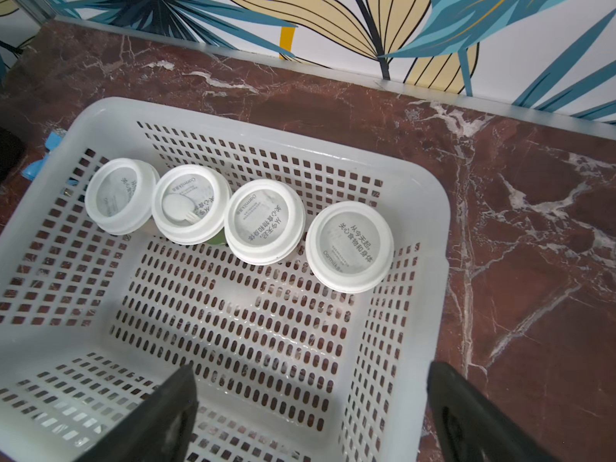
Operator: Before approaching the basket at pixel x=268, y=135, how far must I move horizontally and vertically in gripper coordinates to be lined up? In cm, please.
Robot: The gripper should go 3.8 centimetres to the left and 5.4 centimetres up.
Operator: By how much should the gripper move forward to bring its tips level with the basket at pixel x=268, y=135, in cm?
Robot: About 16.3 centimetres along the axis.
